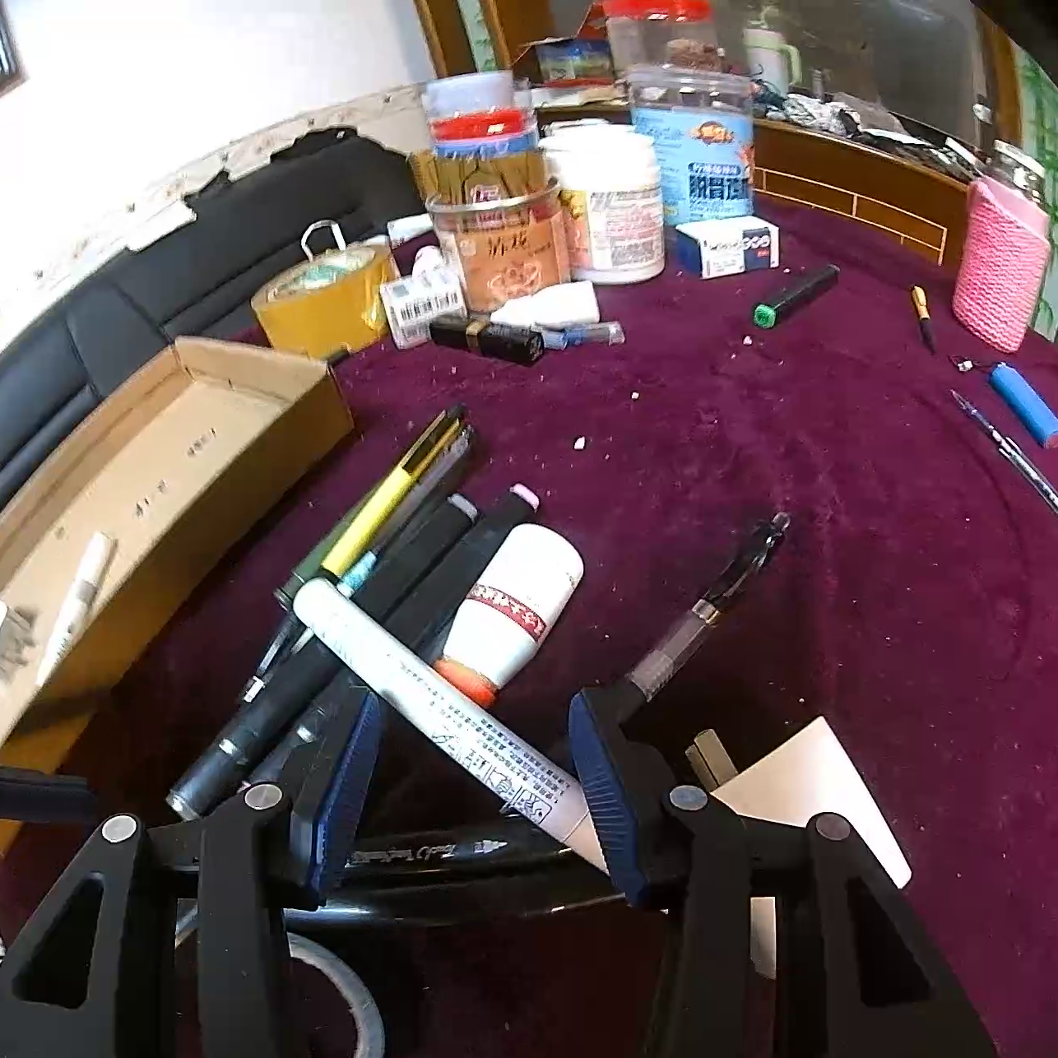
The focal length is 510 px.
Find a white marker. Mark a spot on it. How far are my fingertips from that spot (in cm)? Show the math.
Where the fingertips would meet: at (475, 705), depth ~ 12.9 cm
White marker: at (476, 740), depth ~ 11.9 cm
Forward = object depth - fingertip depth = 11.9 - 12.9 = -1.0 cm
Right of the fingertips ~ 0.0 cm
Down from the fingertips ~ 0.7 cm
Distance = sqrt(forward**2 + right**2 + down**2) = sqrt((-1.0)**2 + 0.0**2 + 0.7**2) = 1.2 cm
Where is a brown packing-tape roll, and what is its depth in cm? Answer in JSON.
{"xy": [325, 306], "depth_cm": 28.8}
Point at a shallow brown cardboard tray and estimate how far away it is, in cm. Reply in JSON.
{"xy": [206, 436], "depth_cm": 27.2}
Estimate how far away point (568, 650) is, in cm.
16.0
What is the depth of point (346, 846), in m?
0.080
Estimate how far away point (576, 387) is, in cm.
23.9
